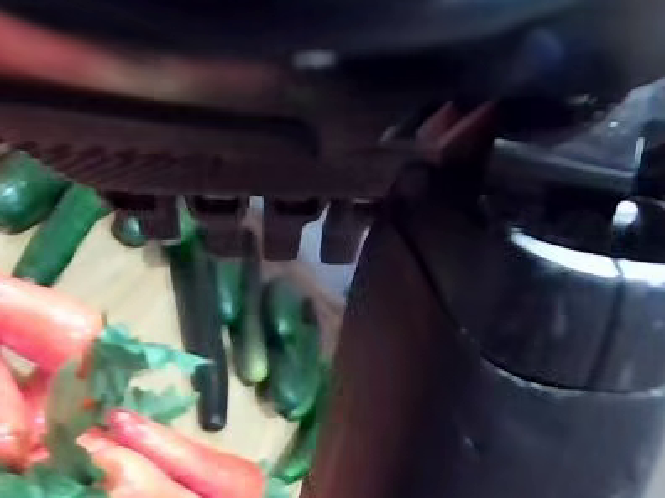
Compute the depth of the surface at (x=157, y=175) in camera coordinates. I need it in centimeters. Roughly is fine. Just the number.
7

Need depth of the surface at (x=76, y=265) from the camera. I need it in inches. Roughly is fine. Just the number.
16

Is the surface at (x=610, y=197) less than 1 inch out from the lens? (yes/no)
No

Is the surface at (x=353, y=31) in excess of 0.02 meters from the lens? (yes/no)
Yes

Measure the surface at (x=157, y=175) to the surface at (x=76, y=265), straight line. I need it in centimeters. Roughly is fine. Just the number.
39

